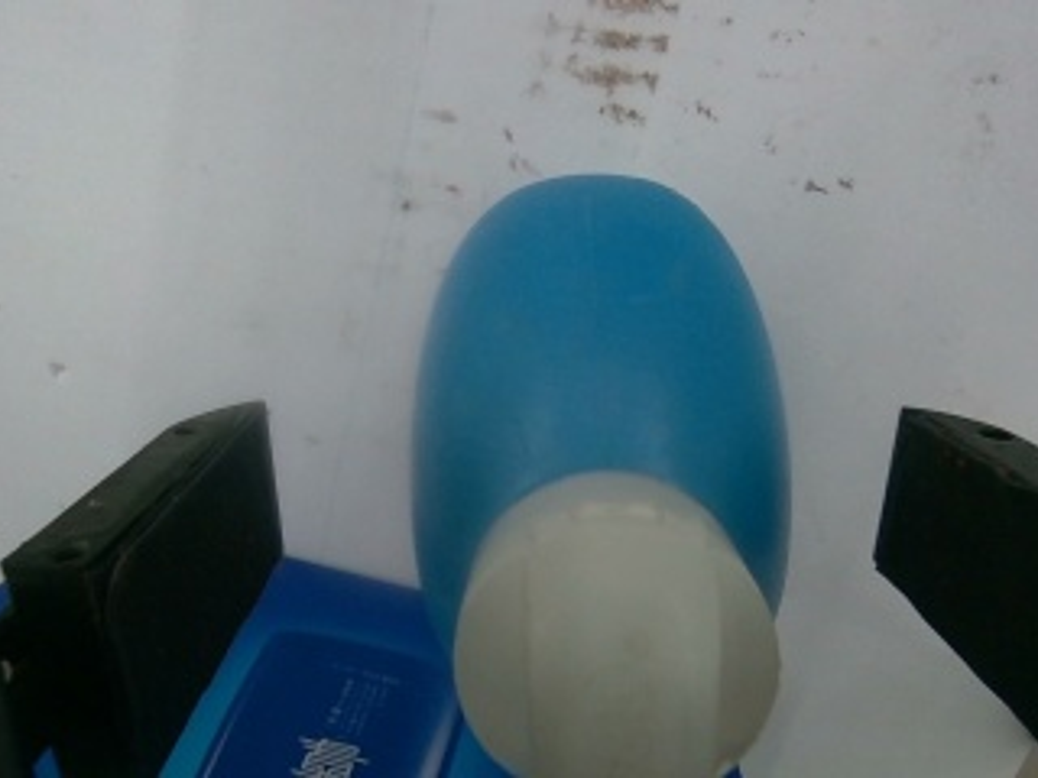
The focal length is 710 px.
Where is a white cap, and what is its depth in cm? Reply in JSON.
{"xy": [614, 640], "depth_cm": 6.4}
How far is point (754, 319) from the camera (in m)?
0.244
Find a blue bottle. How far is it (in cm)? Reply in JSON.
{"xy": [604, 448], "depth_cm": 8.1}
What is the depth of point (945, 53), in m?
0.223
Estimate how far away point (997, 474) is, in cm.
7.6
